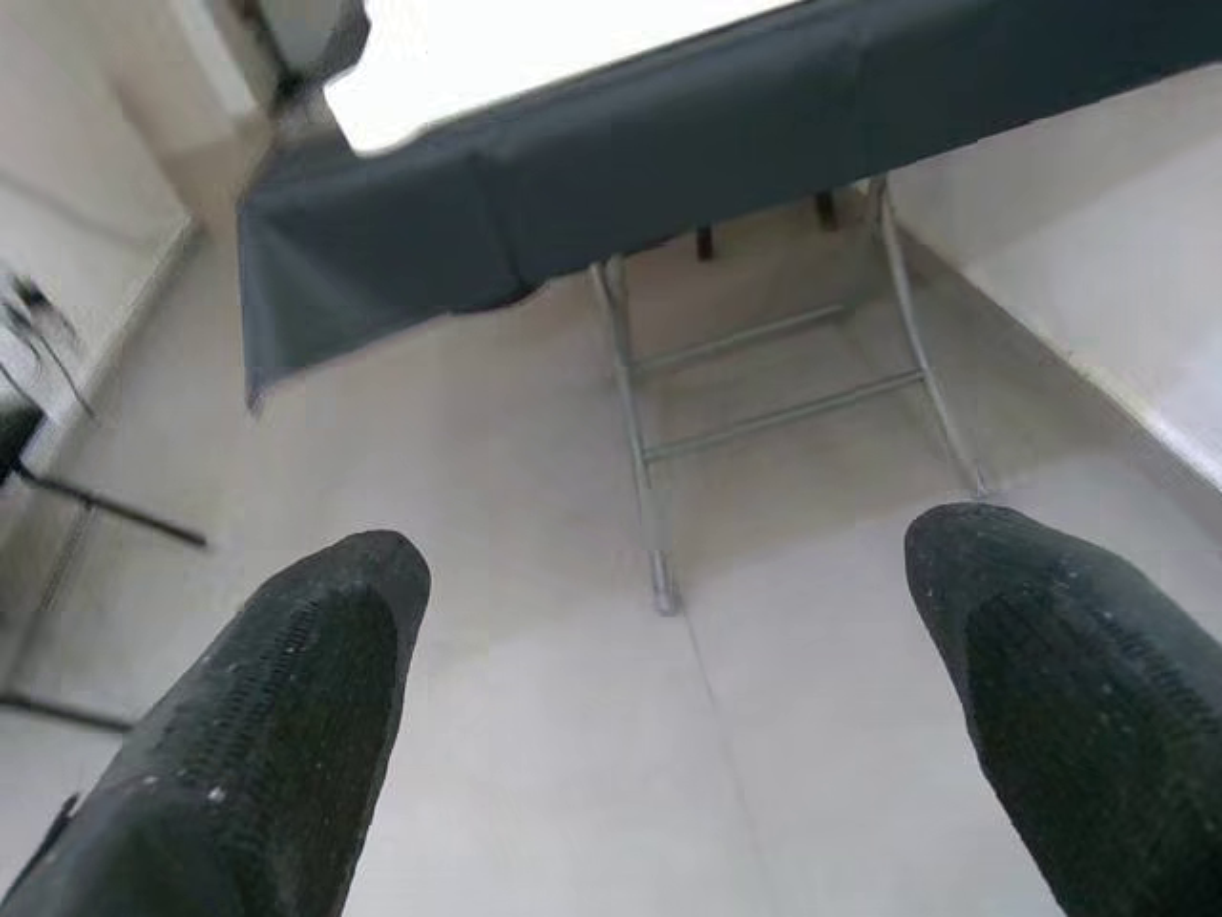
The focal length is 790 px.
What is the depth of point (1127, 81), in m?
0.493
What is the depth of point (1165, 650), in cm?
6.3
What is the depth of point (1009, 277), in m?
1.150
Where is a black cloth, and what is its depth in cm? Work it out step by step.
Position in the image: (799, 100)
Edge pixels: (681, 43), (740, 212)
Size in the image = sqrt((740 - 681)**2 + (212 - 43)**2) = 179 px
Physical size ~ 10.8 cm
Distance from the camera = focal length * physical size / size in the image = 790 * 10.8 / 179 = 47.7 cm
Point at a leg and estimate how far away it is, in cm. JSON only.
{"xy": [613, 281], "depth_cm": 105.8}
